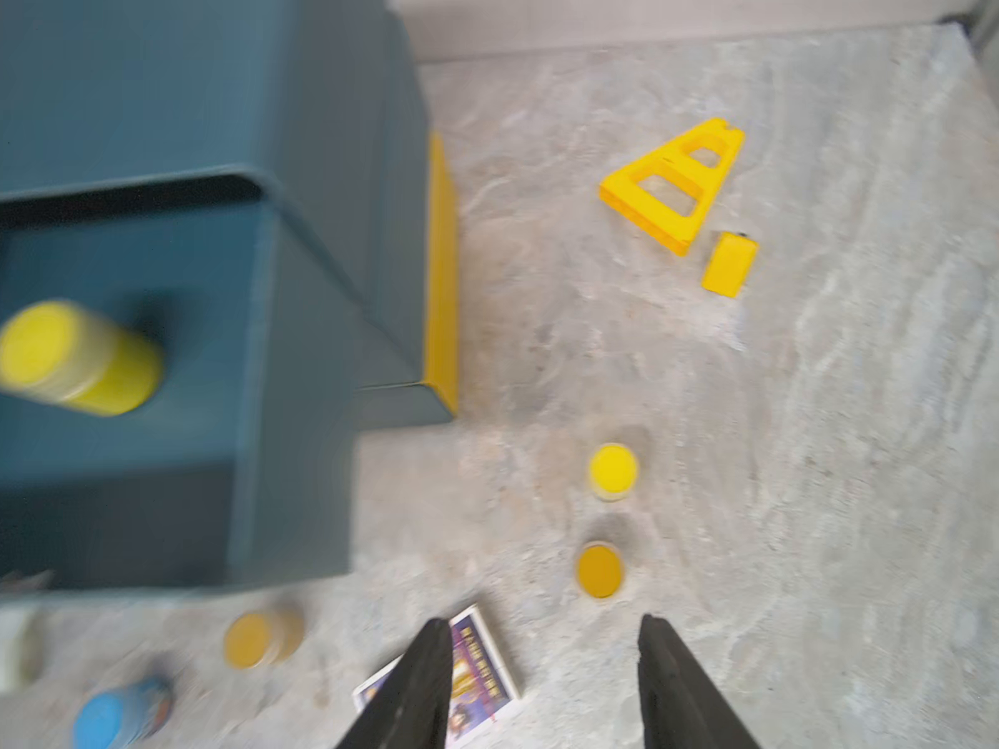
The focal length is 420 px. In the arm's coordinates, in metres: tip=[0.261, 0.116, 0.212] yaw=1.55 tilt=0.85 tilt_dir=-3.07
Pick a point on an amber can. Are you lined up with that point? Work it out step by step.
Amber can: pixel (600, 570)
Going straight down, the gripper lands at: (579, 593)
Error right in the picture ≈ 0.014 m
Error up in the picture ≈ 0.014 m
Picture right, in the arm's axes = (cos(yaw), sin(yaw)) = (cos(1.55), sin(1.55)) = (0.021, 1.000)
Picture up, in the arm's axes = (-sin(yaw), cos(yaw)) = (-1.000, 0.021)
Move = error right × picture right + error up × picture up = 0.014 × (0.021, 1.000) + 0.014 × (-1.000, 0.021) = (-0.014, 0.014) m
Goal = tip + move = (0.261, 0.116) + (-0.014, 0.014) = (0.247, 0.130) m
Distance to move = √((-0.014)² + 0.014²) = 0.01980 m
Lined up (within 0.02 m)? 0.01980 < 0.02, so yes
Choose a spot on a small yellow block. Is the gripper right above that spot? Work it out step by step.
Small yellow block: pixel (730, 266)
Going straight down, the gripper lands at: (579, 593)
Error right in the picture ≈ 0.128 m
Error up in the picture ≈ 0.229 m
Picture right, in the arm's axes = (cos(yaw), sin(yaw)) = (cos(1.55), sin(1.55)) = (0.021, 1.000)
Picture up, in the arm's axes = (-sin(yaw), cos(yaw)) = (-1.000, 0.021)
Move = error right × picture right + error up × picture up = 0.128 × (0.021, 1.000) + 0.229 × (-1.000, 0.021) = (-0.226, 0.133) m
Goal = tip + move = (0.261, 0.116) + (-0.226, 0.133) = (0.035, 0.249) m
Distance to move = √((-0.226)² + 0.133²) = 0.262 m
Lined up (within 0.02 m)? 0.262 ≥ 0.02, so no
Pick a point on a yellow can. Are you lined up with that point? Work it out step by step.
Yellow can: pixel (613, 470)
Going straight down, the gripper lands at: (579, 593)
Error right in the picture ≈ 0.025 m
Error up in the picture ≈ 0.074 m
Picture right, in the arm's axes = (cos(yaw), sin(yaw)) = (cos(1.55), sin(1.55)) = (0.021, 1.000)
Picture up, in the arm's axes = (-sin(yaw), cos(yaw)) = (-1.000, 0.021)
Move = error right × picture right + error up × picture up = 0.025 × (0.021, 1.000) + 0.074 × (-1.000, 0.021) = (-0.073, 0.027) m
Goal = tip + move = (0.261, 0.116) + (-0.073, 0.027) = (0.188, 0.143) m
Distance to move = √((-0.073)² + 0.027²) = 0.078 m
Lined up (within 0.02 m)? 0.078 ≥ 0.02, so no
